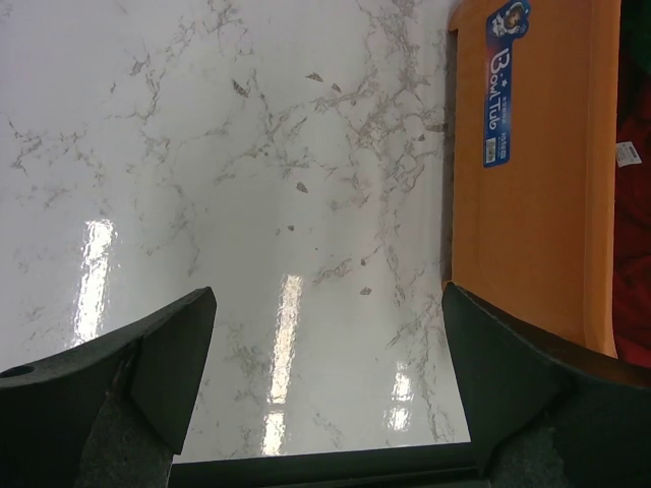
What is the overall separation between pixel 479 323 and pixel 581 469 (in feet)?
0.153

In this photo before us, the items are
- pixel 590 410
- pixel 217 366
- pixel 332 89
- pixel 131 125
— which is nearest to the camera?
pixel 590 410

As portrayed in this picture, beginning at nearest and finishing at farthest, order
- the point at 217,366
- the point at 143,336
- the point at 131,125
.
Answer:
the point at 143,336 < the point at 131,125 < the point at 217,366

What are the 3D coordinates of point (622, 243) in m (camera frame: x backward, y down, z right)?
(-0.355, -0.002, 0.262)

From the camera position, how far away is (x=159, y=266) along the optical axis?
0.282 metres

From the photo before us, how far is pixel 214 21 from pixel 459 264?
0.274 m

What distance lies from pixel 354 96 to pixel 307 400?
0.258m

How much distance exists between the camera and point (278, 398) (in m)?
0.317

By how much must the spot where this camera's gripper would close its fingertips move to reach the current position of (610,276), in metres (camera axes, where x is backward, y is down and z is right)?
(-0.066, -0.002, 0.154)

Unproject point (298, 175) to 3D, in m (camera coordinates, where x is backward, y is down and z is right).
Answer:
(-0.321, -0.056, -0.026)

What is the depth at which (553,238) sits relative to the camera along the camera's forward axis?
0.806ft

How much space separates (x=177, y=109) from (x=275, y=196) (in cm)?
9.4

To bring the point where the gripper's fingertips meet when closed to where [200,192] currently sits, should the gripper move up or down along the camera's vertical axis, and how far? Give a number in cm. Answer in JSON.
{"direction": "up", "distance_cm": 5.7}

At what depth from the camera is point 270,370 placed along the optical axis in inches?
12.38

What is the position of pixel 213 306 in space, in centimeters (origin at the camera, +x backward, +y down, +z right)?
(-14.7, 2.3, -4.4)

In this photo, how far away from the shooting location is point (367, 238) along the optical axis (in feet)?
1.136

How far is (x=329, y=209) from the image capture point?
332 millimetres

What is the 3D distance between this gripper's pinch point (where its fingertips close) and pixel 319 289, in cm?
18.2

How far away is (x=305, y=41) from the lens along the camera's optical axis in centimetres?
32.1

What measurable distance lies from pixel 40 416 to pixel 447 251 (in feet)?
1.166

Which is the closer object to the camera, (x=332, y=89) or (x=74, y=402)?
(x=74, y=402)

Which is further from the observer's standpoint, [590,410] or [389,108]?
[389,108]

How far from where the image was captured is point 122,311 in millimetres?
273

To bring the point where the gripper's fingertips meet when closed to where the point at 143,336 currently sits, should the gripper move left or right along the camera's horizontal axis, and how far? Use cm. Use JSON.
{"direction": "left", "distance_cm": 4.3}

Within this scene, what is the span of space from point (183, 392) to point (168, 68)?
0.247 m

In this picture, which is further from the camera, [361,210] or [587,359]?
[361,210]

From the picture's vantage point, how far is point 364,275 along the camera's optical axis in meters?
0.346
